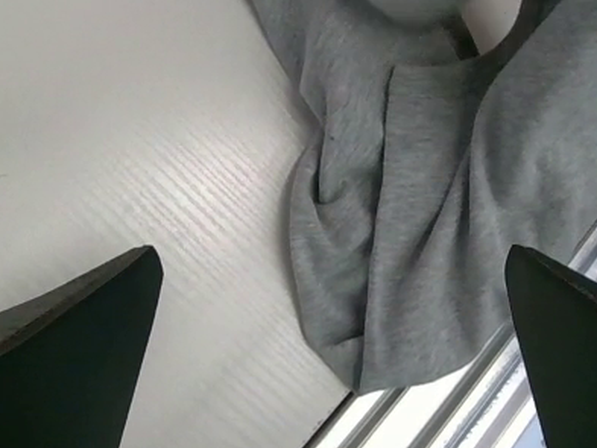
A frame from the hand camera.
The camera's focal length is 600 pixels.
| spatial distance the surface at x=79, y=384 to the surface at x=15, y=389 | 2.1 centimetres |
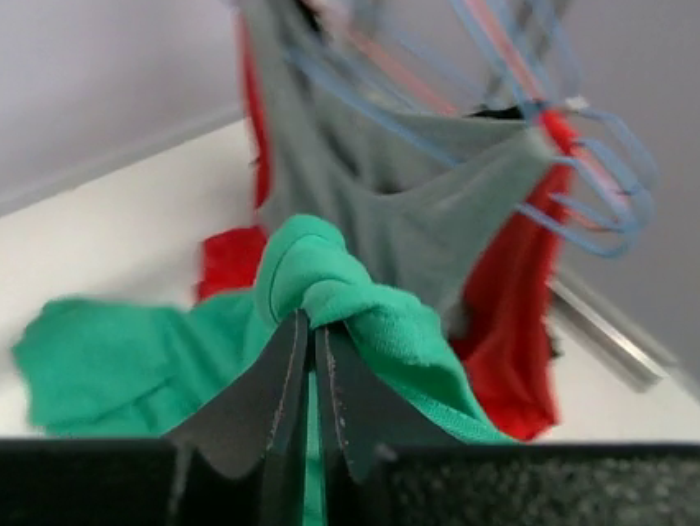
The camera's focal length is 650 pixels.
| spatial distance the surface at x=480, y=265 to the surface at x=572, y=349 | 28.8 centimetres |
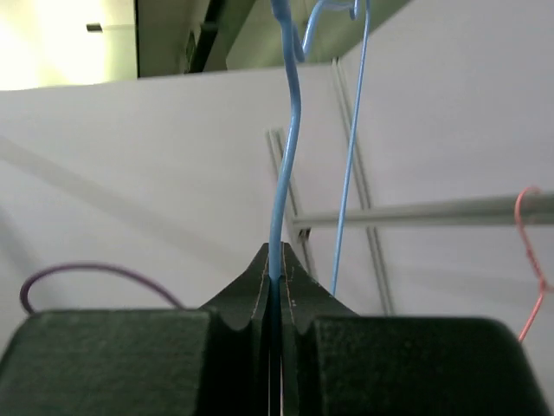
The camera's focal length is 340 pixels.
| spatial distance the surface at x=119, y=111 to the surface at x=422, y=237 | 82.8 centimetres |
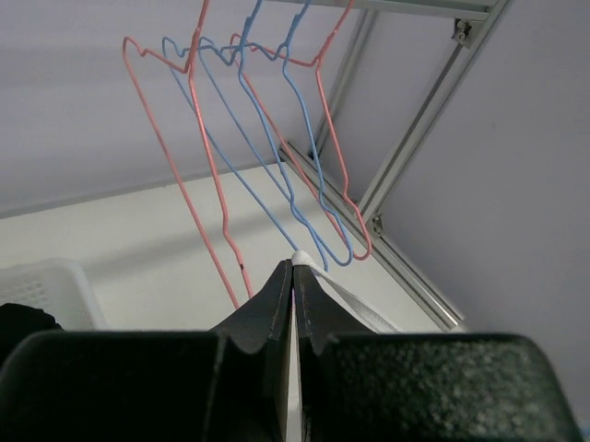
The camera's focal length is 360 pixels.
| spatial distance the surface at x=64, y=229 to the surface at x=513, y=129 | 81.4 centimetres |
